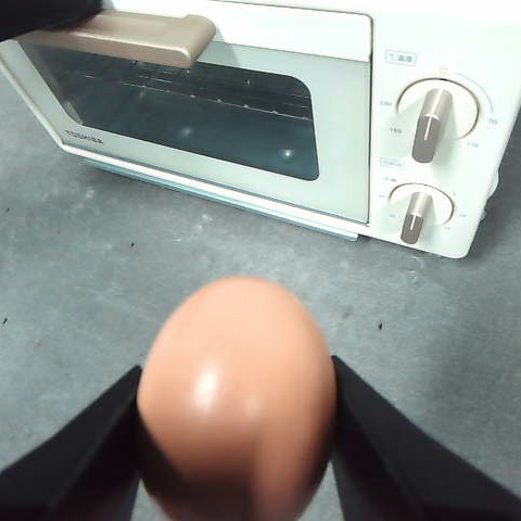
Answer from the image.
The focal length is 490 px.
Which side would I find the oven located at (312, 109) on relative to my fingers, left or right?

To bring the tool in line with the oven located at (312, 109), nudge it right.

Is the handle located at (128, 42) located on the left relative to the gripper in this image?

Yes.

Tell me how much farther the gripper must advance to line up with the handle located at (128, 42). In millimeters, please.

Projected onto the approach axis, the distance from the fingertips to the handle located at (128, 42) comes to 167 mm.

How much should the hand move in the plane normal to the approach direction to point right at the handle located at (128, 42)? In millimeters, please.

The sideways and vertical offset from the gripper's axis to the handle located at (128, 42) is 53 mm left and 84 mm up.

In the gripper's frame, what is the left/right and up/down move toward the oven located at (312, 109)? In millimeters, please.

The alignment correction needed for the oven located at (312, 109) in the end effector's frame is 44 mm right and 51 mm up.

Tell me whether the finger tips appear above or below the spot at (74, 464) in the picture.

The finger tips appear above the spot at (74, 464) in the picture.

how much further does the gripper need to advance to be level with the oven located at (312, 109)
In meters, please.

Measured along the approach axis, the fingertips are short of the oven located at (312, 109) by 0.186 m.

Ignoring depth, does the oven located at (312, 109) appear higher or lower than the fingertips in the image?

The oven located at (312, 109) is higher in the image.

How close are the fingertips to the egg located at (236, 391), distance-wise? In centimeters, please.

Distance from the claw tips to the egg located at (236, 391) is estimated at 3.6 cm.

